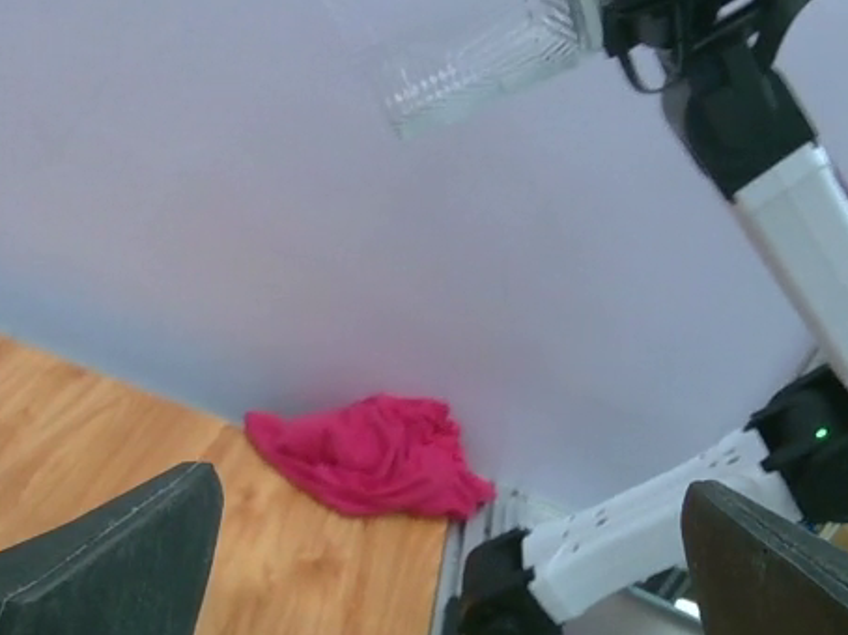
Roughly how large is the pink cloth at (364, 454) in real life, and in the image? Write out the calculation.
Physical span ≈ 21.9 cm
Endpoints: (259, 452), (463, 456)
Span in the image = sqrt((463 - 259)^2 + (456 - 452)^2) = 204 px
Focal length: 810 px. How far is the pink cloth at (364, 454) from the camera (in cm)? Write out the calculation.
Distance from the camera = focal length * physical span / span in the image = 810 * 21.9 / 204 = 87.0 cm
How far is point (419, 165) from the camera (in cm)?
79.4
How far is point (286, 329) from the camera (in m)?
0.890
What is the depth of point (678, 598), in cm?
86.5
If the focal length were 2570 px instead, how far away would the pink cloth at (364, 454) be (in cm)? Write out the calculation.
Distance from the camera = focal length * physical span / span in the image = 2570 * 21.9 / 204 = 275.9 cm
